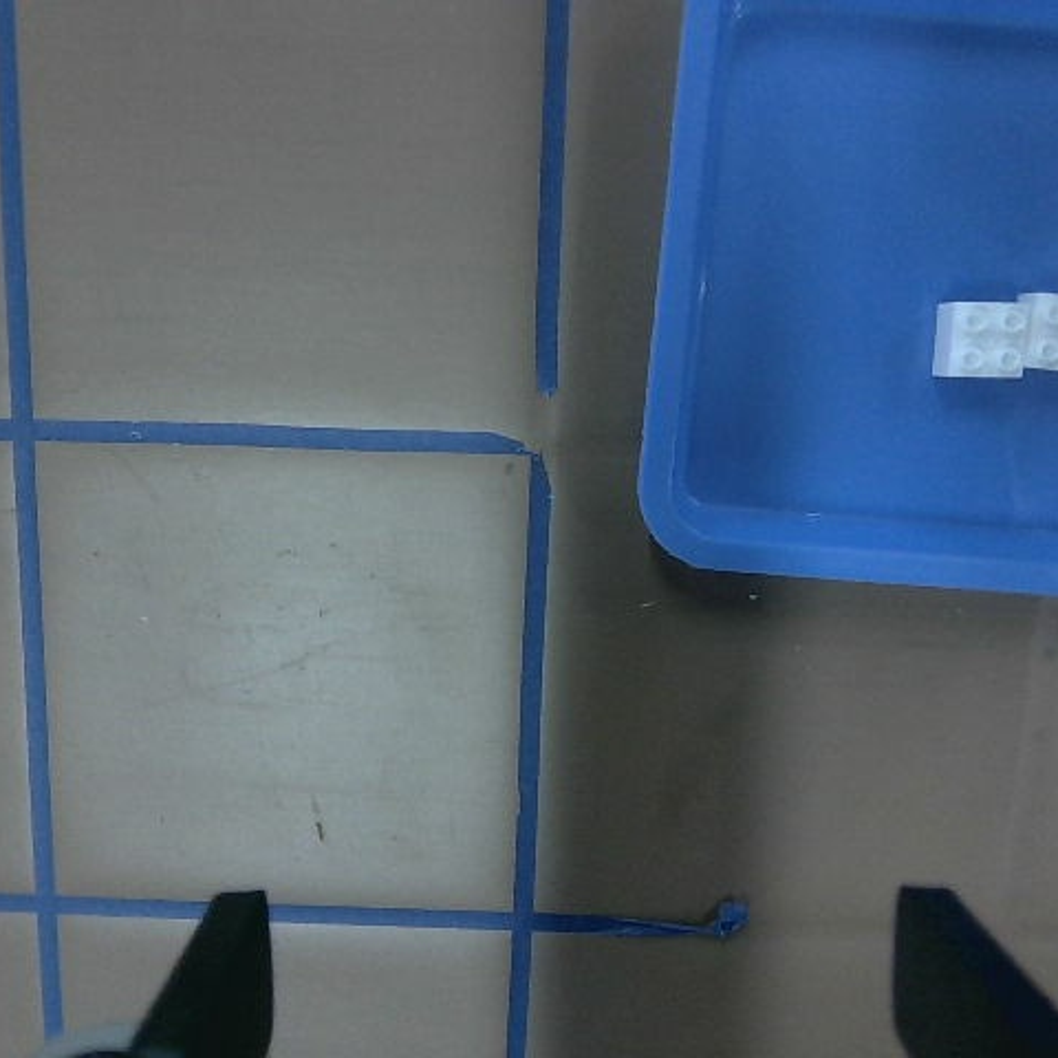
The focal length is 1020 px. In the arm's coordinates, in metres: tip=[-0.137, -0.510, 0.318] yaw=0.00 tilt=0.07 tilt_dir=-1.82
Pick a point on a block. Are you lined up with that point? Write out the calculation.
Block: at (979, 340)
Where the gripper would land: (547, 536)
Offset right in the picture ~ 0.186 m
Offset up in the picture ~ 0.089 m
Picture right, in the arm's axes = (cos(yaw), sin(yaw)) = (cos(0.00), sin(0.00)) = (1.000, 0.000)
Picture up, in the arm's axes = (-sin(yaw), cos(yaw)) = (0.000, 1.000)
Move = offset right * picture right + offset up * picture up = 0.186 * (1.000, 0.000) + 0.089 * (0.000, 1.000) = (0.186, 0.089) m
New position = tip + move = (-0.137, -0.510) + (0.186, 0.089) = (0.049, -0.421) m
Distance to move = sqrt(0.186**2 + 0.089**2) = 0.206 m
Lined up (within 0.02 m)? 0.206 >= 0.02, so no
